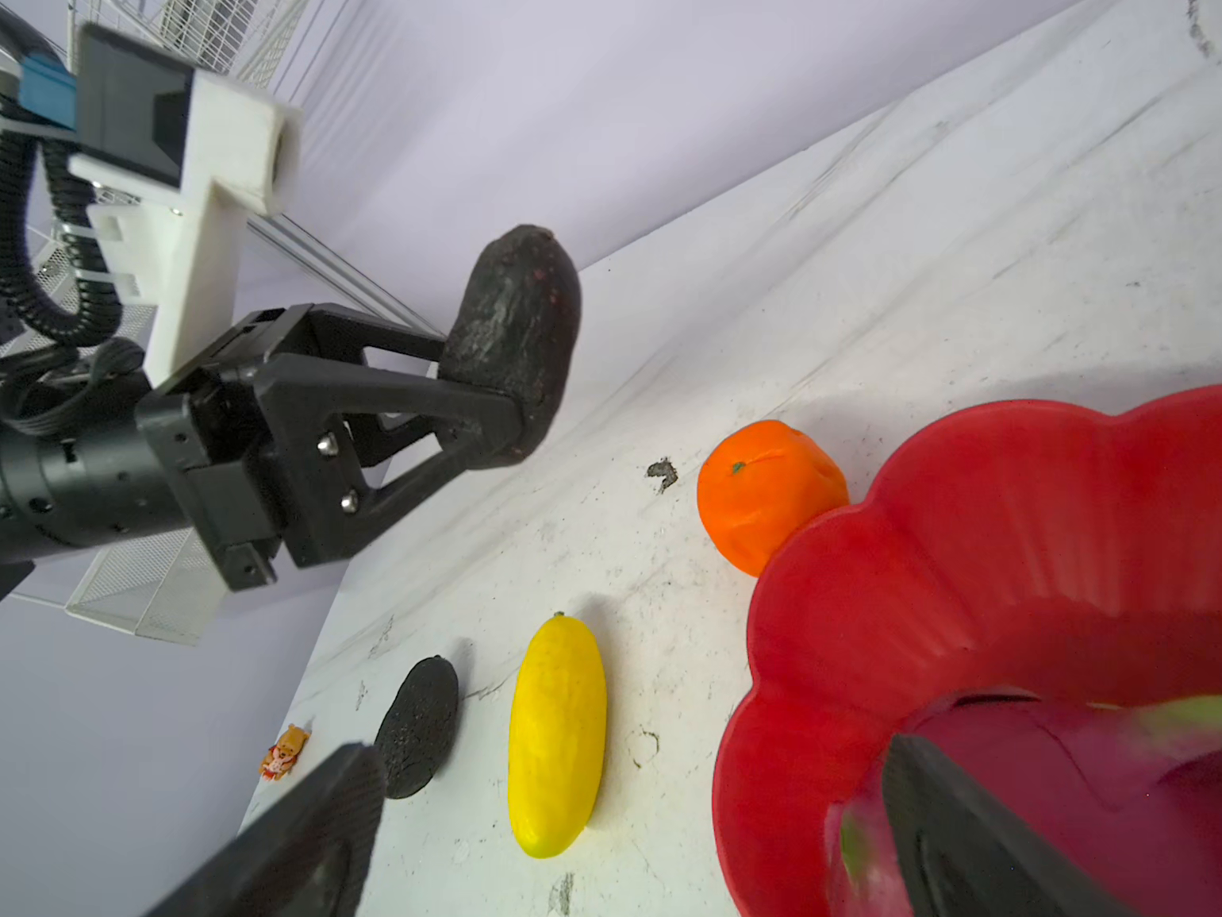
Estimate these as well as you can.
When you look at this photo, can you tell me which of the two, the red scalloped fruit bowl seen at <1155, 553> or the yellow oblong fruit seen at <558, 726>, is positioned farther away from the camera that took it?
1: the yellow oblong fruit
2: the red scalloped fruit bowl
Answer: 1: the yellow oblong fruit
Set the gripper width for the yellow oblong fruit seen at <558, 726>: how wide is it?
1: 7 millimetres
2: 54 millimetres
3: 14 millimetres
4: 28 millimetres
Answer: 2: 54 millimetres
